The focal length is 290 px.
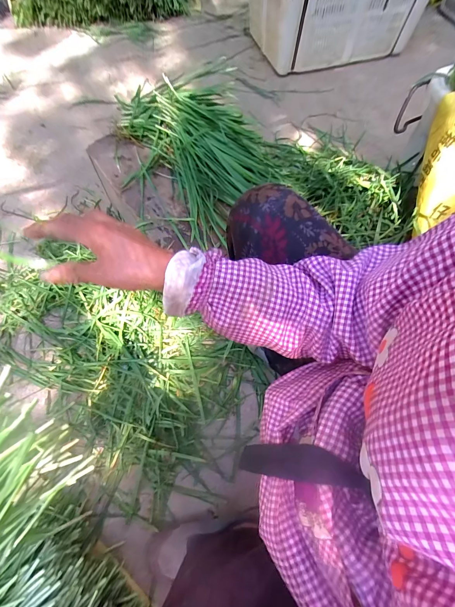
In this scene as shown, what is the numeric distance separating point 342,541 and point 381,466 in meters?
0.108

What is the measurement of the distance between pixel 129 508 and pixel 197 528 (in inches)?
5.66

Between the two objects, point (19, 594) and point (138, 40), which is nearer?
point (19, 594)

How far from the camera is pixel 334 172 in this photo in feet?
2.867

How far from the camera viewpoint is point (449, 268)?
20.7 cm

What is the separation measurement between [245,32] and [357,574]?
4.982 ft

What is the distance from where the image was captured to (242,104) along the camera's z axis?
3.508 feet

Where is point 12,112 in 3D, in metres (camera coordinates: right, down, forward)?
(-0.745, -0.664, 1.001)

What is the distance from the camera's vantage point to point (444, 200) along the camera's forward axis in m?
0.622

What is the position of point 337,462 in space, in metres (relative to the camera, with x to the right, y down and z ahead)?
(0.093, 0.134, 0.243)

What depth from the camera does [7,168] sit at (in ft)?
3.016

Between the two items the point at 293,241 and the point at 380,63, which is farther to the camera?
the point at 380,63

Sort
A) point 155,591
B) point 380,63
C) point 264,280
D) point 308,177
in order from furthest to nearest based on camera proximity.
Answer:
point 380,63
point 308,177
point 155,591
point 264,280

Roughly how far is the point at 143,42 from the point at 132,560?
1584mm

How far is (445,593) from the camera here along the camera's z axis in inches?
5.43

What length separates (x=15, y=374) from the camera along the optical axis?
0.684 m

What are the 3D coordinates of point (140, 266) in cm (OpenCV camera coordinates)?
(-8.2, -3.5, 27.0)

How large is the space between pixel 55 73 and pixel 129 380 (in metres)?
1.230

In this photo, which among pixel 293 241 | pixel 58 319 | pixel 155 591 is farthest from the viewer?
pixel 58 319

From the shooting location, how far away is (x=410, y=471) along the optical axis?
142 mm

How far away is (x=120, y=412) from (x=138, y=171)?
0.526 metres

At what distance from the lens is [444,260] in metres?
0.209

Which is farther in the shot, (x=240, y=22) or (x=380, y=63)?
(x=380, y=63)
